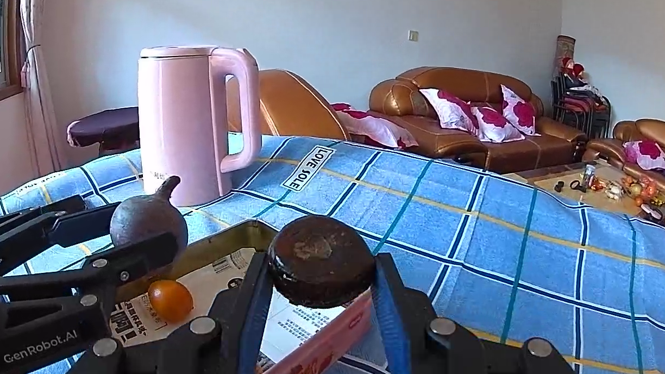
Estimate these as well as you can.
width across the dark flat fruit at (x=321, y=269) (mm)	34
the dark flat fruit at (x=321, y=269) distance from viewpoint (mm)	105
